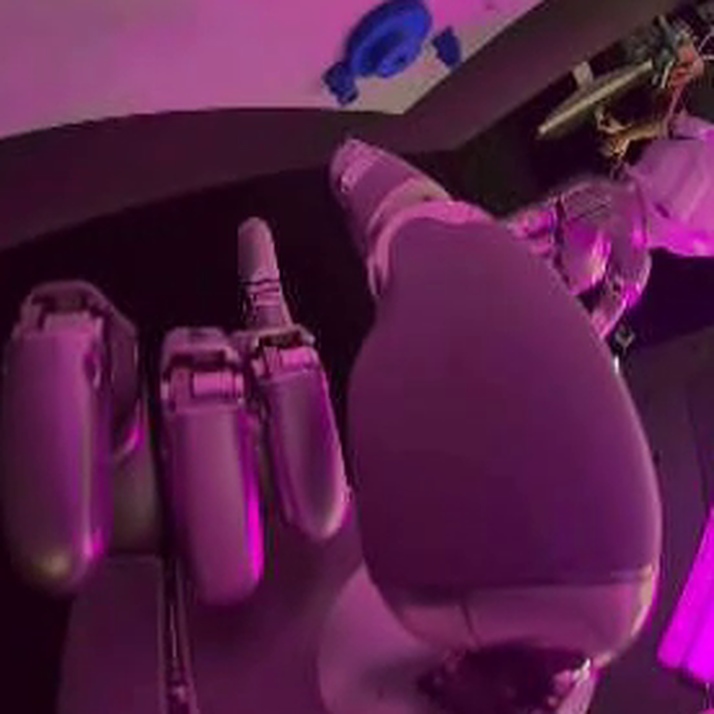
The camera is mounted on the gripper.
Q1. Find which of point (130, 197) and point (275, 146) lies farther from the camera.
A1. point (275, 146)

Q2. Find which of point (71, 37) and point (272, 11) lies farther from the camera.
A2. point (272, 11)

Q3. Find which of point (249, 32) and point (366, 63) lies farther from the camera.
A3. point (366, 63)

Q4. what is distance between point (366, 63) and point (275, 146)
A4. 4.8 inches

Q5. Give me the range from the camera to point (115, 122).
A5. 5.6 inches

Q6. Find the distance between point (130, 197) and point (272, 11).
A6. 6.6 inches

